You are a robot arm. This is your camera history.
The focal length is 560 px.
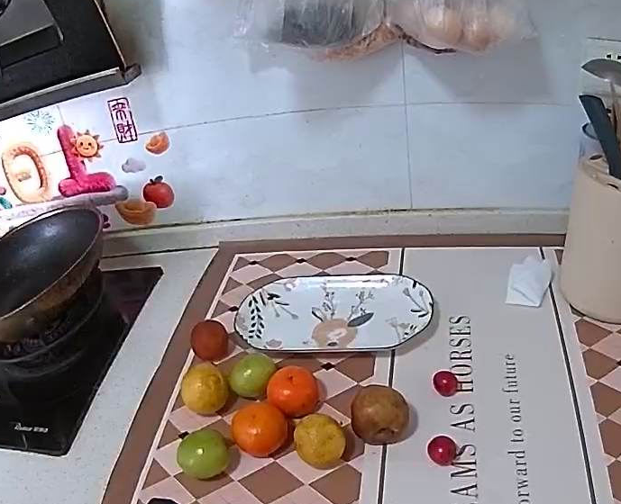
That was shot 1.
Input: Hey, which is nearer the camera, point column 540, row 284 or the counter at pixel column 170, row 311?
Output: Point column 540, row 284 sits closer.
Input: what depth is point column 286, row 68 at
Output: Roughly 818 millimetres from the viewpoint.
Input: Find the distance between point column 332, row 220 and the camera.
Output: It's 948 millimetres away.
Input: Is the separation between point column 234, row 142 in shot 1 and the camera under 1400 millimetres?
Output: yes
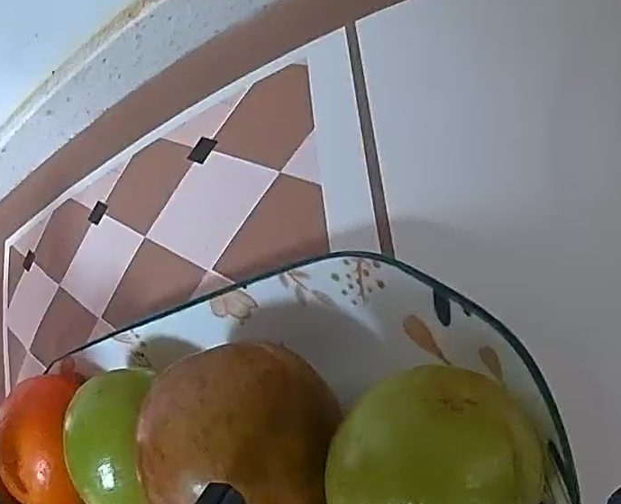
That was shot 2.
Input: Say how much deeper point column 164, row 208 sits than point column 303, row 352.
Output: 78 millimetres behind.
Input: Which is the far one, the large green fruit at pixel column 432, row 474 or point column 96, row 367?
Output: Probably point column 96, row 367.
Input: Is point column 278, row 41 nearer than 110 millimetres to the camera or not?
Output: no
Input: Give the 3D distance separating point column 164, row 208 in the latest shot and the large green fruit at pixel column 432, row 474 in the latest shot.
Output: roughly 199 millimetres
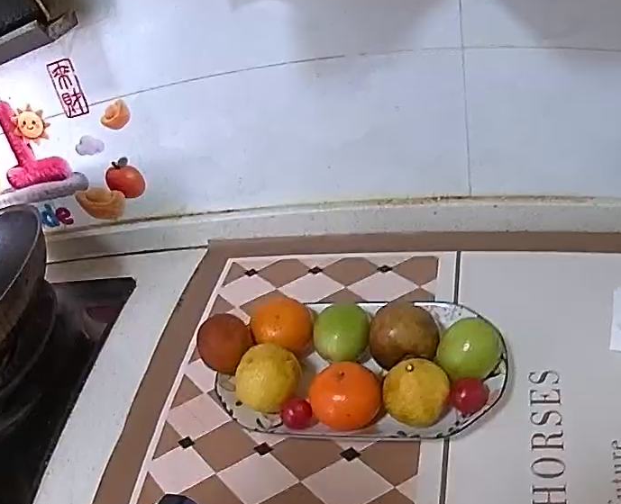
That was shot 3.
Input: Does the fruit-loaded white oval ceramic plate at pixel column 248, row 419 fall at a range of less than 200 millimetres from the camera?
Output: no
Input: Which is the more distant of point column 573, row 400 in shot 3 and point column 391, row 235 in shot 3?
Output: My answer is point column 391, row 235 in shot 3.
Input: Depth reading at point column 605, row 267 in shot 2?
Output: I'd estimate 151 millimetres.
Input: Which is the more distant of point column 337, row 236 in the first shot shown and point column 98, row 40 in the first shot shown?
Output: Point column 337, row 236 in the first shot shown, I'd say.
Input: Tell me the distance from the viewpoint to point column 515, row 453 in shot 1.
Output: It's 546 millimetres away.
